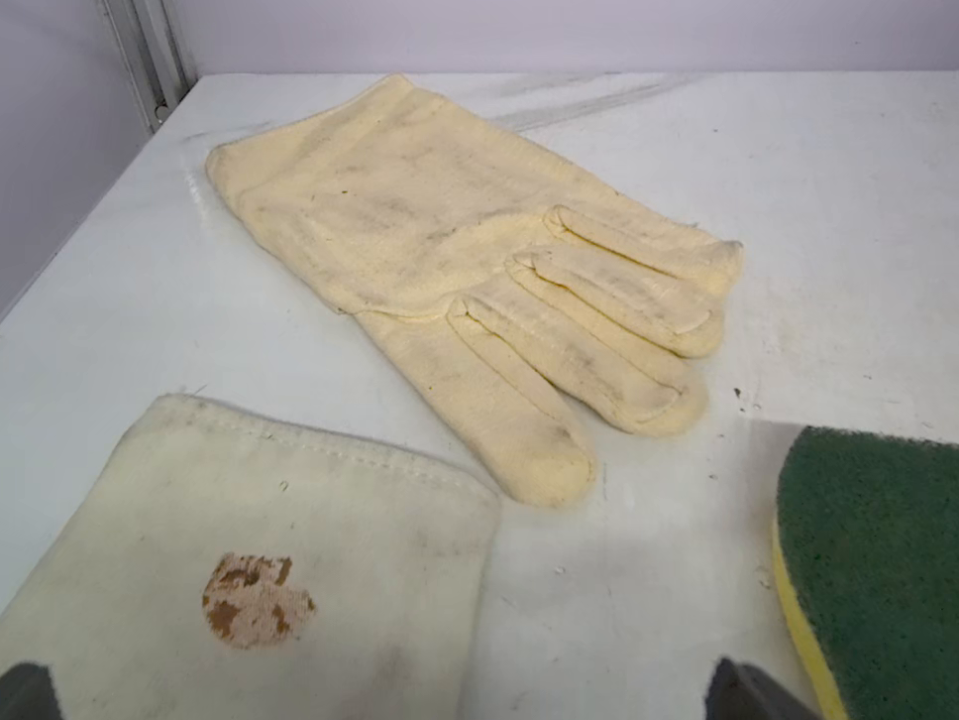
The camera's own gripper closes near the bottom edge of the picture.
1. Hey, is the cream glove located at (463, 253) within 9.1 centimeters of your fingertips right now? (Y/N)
N
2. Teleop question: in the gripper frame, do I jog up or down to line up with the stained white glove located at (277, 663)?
down
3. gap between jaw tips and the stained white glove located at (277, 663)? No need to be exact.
0.09 meters
